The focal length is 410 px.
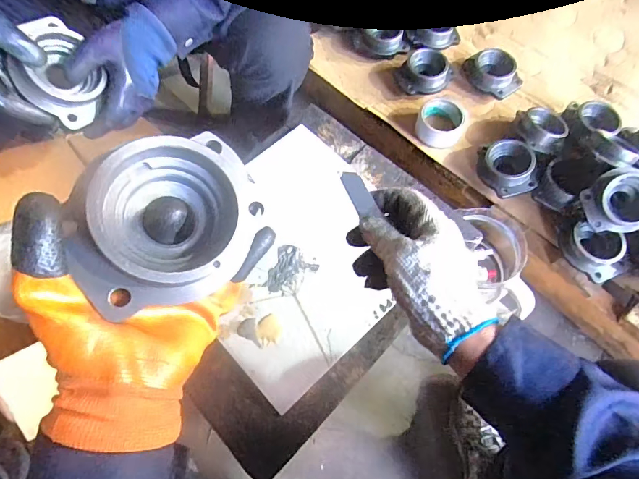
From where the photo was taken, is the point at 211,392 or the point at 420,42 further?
the point at 420,42

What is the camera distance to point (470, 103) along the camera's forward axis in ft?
3.005

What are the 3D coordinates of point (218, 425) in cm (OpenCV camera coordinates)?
(-12.2, 22.5, 50.6)

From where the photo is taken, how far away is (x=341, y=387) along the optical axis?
51.1cm

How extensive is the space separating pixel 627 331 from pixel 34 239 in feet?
2.962

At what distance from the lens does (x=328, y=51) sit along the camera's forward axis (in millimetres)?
977

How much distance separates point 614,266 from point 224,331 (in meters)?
0.690

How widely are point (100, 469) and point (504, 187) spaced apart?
0.776m

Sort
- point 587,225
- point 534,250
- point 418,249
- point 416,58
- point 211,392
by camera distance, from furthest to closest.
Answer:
point 416,58 → point 534,250 → point 587,225 → point 211,392 → point 418,249

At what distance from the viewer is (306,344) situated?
522 mm

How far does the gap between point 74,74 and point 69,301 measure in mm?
402

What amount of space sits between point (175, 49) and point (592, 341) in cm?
93.8

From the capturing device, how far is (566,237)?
0.747 m

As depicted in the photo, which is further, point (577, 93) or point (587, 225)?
point (577, 93)

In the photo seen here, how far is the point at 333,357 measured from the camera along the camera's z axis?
1.706 ft

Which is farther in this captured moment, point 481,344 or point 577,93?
point 577,93

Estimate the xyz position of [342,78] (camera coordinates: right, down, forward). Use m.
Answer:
(0.054, -0.364, 0.932)

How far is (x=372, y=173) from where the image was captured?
0.637 metres

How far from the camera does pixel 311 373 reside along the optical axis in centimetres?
51.3

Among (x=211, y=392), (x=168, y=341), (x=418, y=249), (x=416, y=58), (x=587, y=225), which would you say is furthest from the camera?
(x=416, y=58)

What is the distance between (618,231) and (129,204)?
815mm

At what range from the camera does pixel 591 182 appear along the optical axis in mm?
724

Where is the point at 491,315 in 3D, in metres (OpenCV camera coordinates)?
(0.121, 0.054, 0.286)
